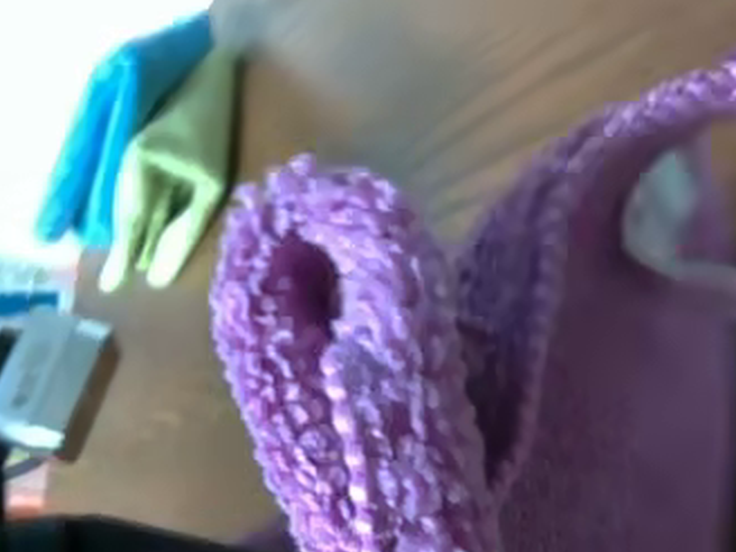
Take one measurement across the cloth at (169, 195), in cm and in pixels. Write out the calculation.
Real size ≈ 15.3 cm
Endpoints: (148, 280), (204, 56)
Apparent size = √((204 − 148)² + (280 − 56)²) = 231 px
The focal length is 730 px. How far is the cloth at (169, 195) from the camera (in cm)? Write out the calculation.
Depth = focal length × real size / apparent size = 730 × 15.3 / 231 = 48.4 cm
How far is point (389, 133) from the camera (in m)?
0.28
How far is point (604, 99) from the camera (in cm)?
19.0
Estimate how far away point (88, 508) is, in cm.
62.5
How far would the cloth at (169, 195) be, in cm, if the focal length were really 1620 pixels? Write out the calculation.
Depth = focal length × real size / apparent size = 1620 × 15.3 / 231 = 107.3 cm
